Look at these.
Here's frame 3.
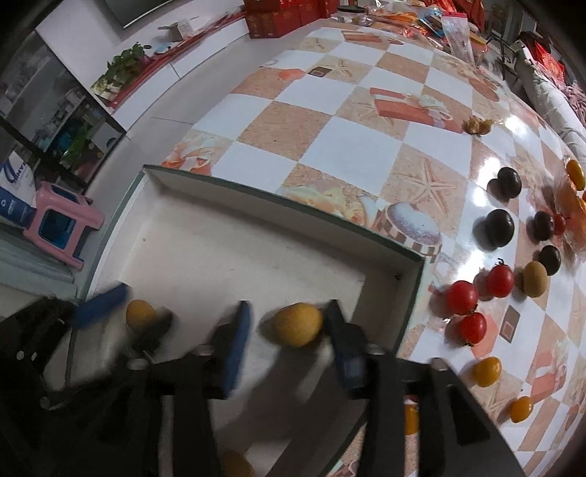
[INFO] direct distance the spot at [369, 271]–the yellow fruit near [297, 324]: 55 millimetres
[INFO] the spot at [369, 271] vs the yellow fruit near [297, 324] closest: The yellow fruit near [297, 324]
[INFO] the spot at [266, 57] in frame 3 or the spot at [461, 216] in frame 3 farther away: The spot at [266, 57] in frame 3
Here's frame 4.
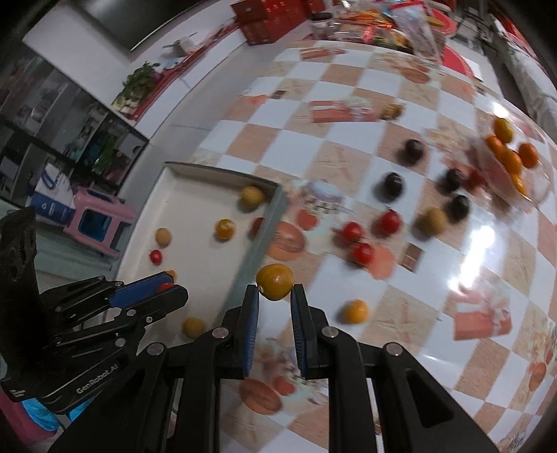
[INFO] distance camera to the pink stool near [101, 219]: 1146 millimetres
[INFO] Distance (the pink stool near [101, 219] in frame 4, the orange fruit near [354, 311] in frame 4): 1623 millimetres
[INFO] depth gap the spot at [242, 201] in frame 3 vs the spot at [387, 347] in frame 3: 40 millimetres
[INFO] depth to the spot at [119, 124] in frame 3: 999 millimetres
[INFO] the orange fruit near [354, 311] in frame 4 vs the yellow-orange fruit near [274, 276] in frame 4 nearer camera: The yellow-orange fruit
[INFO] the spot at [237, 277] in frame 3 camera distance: 141 millimetres
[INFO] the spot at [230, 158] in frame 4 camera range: 287 millimetres
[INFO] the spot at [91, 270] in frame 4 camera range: 1024 millimetres
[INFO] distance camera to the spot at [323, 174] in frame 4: 231 millimetres
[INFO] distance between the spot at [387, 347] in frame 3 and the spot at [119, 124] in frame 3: 1711 millimetres
